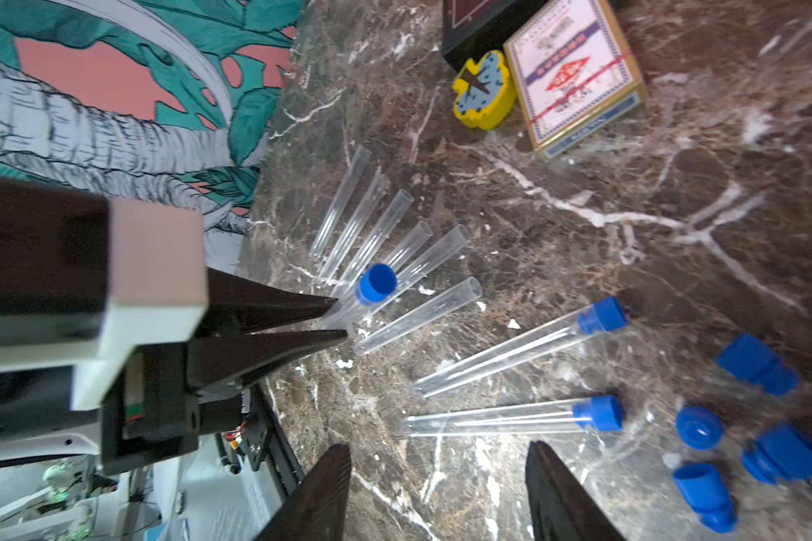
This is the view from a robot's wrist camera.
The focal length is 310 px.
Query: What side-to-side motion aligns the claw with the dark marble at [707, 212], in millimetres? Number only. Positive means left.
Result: -129
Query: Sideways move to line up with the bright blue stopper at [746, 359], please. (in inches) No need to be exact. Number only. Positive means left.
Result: -5
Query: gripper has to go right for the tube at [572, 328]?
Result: yep
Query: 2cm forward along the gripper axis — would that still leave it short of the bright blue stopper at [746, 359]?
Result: yep
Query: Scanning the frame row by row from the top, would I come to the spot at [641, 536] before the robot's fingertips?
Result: nope
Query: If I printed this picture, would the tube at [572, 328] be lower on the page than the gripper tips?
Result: nope
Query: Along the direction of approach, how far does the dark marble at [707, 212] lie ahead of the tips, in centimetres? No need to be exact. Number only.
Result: 8
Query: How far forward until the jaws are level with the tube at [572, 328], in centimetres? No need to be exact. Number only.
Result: 9
